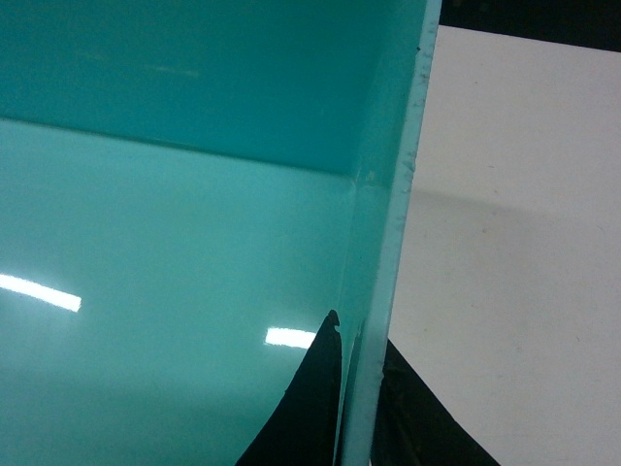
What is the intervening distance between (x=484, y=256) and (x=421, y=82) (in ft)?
0.437

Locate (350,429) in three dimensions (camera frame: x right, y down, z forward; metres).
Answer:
(0.006, 0.034, 0.069)

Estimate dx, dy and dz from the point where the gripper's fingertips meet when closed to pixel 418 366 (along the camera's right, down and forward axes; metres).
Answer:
(0.034, 0.030, 0.062)

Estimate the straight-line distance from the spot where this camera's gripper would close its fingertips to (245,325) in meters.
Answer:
0.076

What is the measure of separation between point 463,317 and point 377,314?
115mm

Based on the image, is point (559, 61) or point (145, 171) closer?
point (145, 171)

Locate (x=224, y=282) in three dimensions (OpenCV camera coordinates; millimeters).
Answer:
(-41, 18, 170)

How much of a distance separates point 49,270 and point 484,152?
0.223 metres

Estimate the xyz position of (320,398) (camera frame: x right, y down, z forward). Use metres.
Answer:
(0.001, 0.029, 0.071)

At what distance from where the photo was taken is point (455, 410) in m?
0.157

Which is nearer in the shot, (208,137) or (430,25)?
(430,25)

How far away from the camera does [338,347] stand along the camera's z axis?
0.273 feet

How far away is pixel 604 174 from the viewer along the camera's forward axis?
8.31 inches

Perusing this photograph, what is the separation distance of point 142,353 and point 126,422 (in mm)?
26

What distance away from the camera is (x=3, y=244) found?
0.175 metres

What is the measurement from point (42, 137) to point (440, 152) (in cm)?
20.6

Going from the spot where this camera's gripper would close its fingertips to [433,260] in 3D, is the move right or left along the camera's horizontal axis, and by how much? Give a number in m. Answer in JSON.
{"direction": "right", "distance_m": 0.046}

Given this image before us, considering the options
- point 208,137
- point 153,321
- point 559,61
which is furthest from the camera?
point 559,61

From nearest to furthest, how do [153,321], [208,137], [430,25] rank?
[430,25]
[153,321]
[208,137]

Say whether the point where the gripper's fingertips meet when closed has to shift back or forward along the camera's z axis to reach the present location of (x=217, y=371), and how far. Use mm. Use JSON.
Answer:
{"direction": "forward", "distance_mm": 57}

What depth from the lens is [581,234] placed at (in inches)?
7.67

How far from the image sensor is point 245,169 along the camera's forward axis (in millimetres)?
190

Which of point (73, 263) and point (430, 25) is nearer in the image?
point (430, 25)

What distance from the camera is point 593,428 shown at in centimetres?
15.8

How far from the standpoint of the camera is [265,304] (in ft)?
0.552

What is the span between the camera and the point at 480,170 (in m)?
0.207

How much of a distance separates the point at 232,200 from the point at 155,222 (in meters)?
0.037
